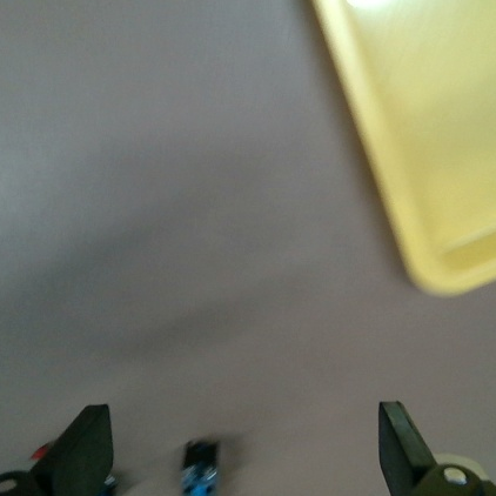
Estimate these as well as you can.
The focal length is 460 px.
Along the tool axis, the dark-bodied switch located at (199, 486) sits beyond the tool tip by 19.6 cm.
In the gripper's frame, the dark-bodied switch located at (199, 486) sits relative to its pointing line, up or down, at 16.4 cm down.
Laterally, the dark-bodied switch located at (199, 486) lies away from the gripper tips by 5.1 cm to the left.
